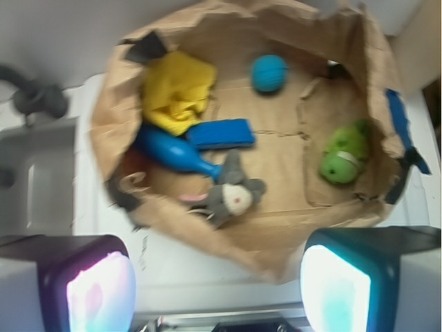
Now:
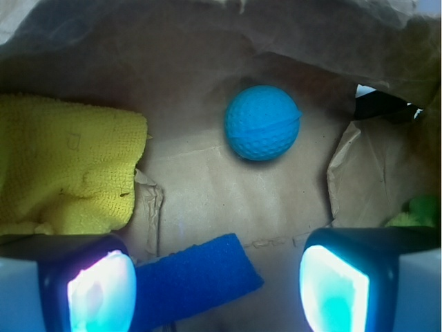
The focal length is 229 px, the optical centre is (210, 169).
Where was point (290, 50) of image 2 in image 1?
[280, 39]
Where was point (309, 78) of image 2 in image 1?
[299, 54]
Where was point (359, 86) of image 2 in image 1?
[330, 60]
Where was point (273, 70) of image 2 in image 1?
[277, 49]
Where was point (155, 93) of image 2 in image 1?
[221, 57]
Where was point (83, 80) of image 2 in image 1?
[195, 47]
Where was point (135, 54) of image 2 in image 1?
[215, 39]
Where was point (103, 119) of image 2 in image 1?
[199, 64]
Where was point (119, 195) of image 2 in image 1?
[200, 100]
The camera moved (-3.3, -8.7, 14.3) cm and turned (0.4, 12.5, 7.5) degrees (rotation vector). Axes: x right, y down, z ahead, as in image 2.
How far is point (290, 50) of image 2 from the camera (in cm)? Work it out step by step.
Match in image 1: (280, 39)
Lens distortion: small
Corrected for the turn = (280, 39) rotated by (-0.4, -12.5, -7.5) degrees = (211, 41)
Parallax in x = 211 − 290 = -79 px
Pixels from centre = 211 − 210 = 1 px
Depth = (focal length × move right − pixels from centre × move ahead) / parallax = (229 × (-3.3) − 1 × 14.3) / (-79) = (-755.7 − 14.3) / (-79) = -770 / (-79) = 9.7 cm
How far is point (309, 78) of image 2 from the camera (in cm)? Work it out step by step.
Match in image 1: (299, 54)
Lens distortion: small
Corrected for the turn = (299, 54) rotated by (-0.4, -12.5, -7.5) degrees = (231, 55)
Parallax in x = 231 − 309 = -78 px
Pixels from centre = 231 − 210 = 21 px
Depth = (focal length × move right − pixels from centre × move ahead) / parallax = (229 × (-3.3) − 21 × 14.3) / (-78) = (-755.7 − 300.3) / (-78) = -1056 / (-78) = 13.5 cm
